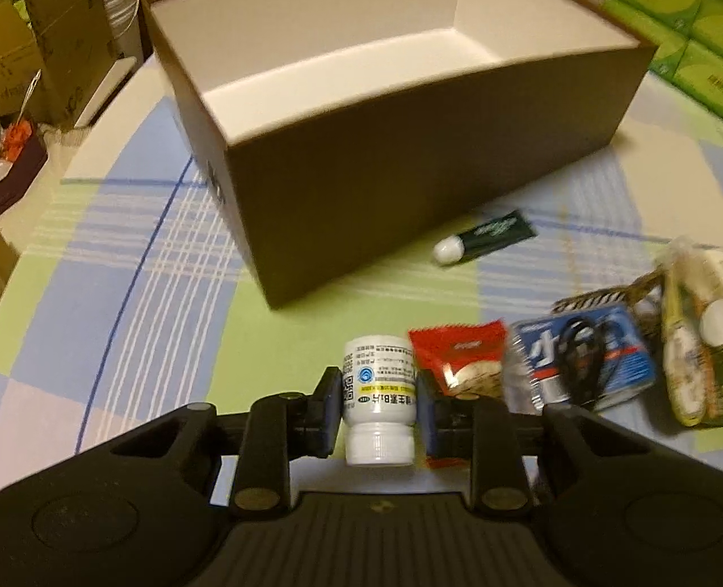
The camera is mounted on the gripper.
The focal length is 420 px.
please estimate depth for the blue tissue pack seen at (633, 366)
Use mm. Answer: Around 191 millimeters.
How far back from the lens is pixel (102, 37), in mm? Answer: I'd estimate 905 millimeters.
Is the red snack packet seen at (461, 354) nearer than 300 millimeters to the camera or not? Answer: yes
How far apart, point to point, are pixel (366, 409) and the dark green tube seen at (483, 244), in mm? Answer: I get 163 millimeters.
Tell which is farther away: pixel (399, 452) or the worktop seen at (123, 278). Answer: The more distant is the worktop seen at (123, 278).
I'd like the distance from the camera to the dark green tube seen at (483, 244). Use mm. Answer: I'd estimate 262 millimeters.
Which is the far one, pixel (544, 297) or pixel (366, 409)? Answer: Probably pixel (544, 297).
